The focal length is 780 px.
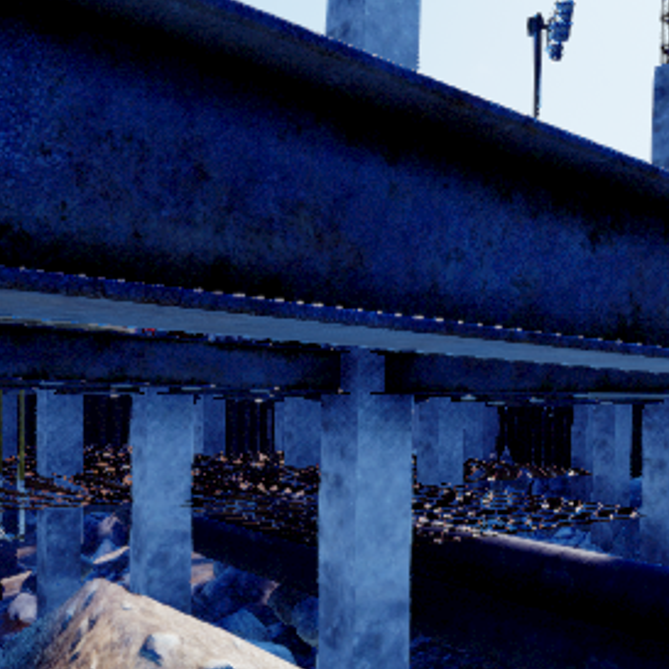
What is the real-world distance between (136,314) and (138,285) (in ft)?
0.49

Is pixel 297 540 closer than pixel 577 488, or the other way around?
pixel 297 540

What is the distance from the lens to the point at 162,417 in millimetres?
11254

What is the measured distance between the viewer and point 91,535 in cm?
2374

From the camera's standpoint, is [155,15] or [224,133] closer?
[155,15]

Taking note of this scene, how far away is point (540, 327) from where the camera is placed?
153cm

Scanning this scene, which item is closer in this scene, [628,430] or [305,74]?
[305,74]

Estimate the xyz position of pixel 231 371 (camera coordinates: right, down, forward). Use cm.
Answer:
(-76, 33, 665)

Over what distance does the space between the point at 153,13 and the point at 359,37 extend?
6.58 meters

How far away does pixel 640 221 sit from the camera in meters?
1.72

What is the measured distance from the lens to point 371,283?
1.32 m

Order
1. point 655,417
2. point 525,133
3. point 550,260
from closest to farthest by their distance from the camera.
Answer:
point 525,133, point 550,260, point 655,417

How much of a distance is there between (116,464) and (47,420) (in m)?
3.18

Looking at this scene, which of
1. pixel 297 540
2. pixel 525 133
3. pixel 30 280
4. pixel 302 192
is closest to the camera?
pixel 30 280

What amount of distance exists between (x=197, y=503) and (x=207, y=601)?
503cm

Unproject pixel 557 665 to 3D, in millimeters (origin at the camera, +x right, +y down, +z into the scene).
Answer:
(2202, 3288, 7184)

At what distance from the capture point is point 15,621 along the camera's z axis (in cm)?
1535

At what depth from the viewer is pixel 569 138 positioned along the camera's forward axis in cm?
138

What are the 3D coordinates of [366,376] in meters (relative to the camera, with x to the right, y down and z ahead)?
(0.33, 0.39, 6.99)

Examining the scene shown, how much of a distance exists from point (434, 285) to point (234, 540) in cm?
1284

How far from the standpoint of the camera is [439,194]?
1.41 m

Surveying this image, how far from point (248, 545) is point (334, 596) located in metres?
6.33

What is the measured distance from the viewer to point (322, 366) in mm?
7088
